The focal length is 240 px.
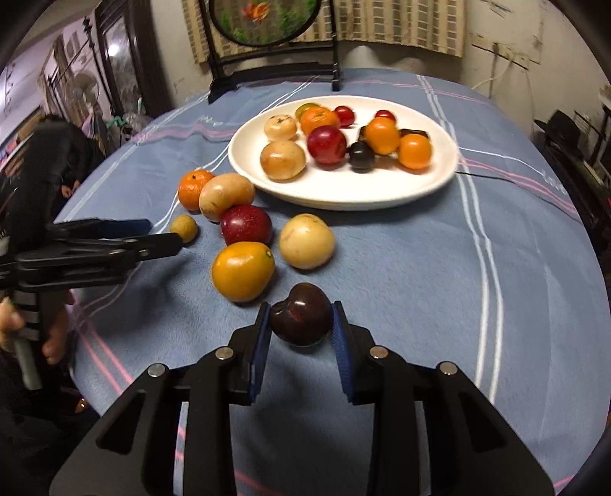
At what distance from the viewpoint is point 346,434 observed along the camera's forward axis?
96 millimetres

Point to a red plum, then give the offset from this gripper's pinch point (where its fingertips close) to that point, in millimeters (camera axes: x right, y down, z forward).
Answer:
(246,225), offset (-40, -53, 31)

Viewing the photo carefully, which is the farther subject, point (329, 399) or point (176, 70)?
point (176, 70)

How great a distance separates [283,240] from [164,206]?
0.178 m

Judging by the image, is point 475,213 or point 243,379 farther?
point 475,213

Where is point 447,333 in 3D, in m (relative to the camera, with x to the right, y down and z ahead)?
(0.092, 0.053, 0.121)

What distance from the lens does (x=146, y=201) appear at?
252mm

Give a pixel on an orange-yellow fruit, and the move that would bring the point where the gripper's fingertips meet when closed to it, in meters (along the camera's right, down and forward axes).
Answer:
[242,270], offset (-0.035, -0.024, 0.003)

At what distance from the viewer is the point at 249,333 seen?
0.300 feet

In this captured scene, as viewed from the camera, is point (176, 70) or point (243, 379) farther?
point (176, 70)

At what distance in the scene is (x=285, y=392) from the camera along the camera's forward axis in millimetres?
116

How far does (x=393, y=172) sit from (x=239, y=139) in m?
0.179

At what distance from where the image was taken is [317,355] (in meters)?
0.129

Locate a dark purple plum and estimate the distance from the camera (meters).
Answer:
[301,321], 0.103 meters

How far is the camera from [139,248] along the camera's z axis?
13.2 cm

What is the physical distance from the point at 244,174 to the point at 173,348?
5.92 inches

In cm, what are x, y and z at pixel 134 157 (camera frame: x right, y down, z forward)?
(-34.2, -18.7, 36.1)

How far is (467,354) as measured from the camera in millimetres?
110

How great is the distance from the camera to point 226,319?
148 millimetres

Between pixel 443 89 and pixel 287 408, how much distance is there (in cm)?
65.3

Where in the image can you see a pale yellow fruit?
(307, 240)
